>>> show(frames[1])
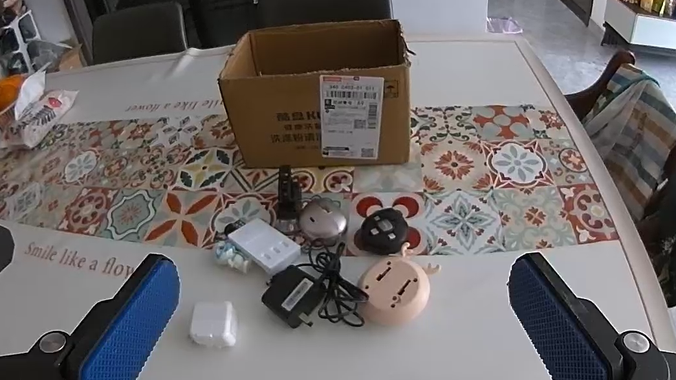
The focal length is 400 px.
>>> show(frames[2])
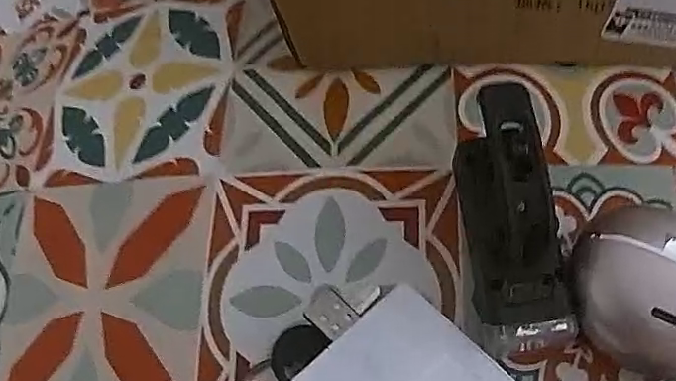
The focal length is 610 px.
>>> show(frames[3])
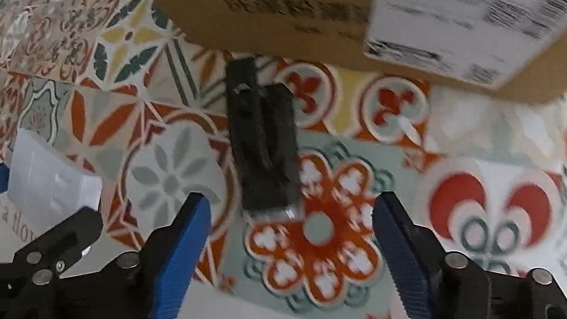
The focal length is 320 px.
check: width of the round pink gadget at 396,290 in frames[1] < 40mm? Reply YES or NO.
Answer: NO
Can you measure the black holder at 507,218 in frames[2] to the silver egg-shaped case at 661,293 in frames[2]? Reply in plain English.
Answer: Looks like 51mm.
